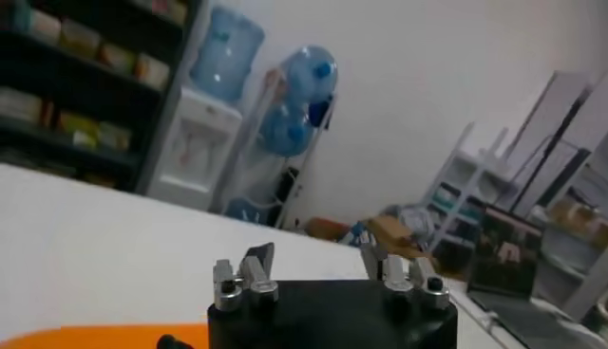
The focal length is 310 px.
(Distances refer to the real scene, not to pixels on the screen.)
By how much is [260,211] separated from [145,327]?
156.2 cm

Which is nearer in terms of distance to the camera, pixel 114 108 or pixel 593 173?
pixel 114 108

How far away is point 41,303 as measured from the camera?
0.290 meters

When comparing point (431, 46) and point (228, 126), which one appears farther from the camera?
point (431, 46)

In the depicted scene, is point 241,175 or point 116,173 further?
point 241,175

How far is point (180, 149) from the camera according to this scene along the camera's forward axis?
1469mm

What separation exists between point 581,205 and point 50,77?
11.286ft

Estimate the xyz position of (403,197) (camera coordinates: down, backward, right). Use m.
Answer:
(0.147, -2.533, 0.801)

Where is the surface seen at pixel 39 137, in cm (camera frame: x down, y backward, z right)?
(-17.6, -131.0, -111.8)

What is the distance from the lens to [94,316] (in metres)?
0.301

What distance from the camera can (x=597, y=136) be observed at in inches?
91.77

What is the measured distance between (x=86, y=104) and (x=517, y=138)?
125.14 inches

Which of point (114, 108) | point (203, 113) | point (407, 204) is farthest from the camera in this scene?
point (407, 204)

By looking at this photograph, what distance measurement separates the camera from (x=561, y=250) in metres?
2.332

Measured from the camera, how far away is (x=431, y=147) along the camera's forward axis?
2447mm

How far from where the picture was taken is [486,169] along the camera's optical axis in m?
2.488

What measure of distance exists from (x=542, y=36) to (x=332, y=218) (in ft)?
7.110

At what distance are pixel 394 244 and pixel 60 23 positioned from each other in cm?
219.3

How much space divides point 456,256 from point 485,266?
6.329 ft

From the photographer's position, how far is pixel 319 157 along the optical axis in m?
2.142

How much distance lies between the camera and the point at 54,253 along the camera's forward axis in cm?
34.9

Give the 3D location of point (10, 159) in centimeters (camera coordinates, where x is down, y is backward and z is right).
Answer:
(-9.2, -144.5, -136.4)

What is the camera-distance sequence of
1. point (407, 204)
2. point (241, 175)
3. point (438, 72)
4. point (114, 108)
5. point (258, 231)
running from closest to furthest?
point (258, 231) → point (114, 108) → point (241, 175) → point (438, 72) → point (407, 204)
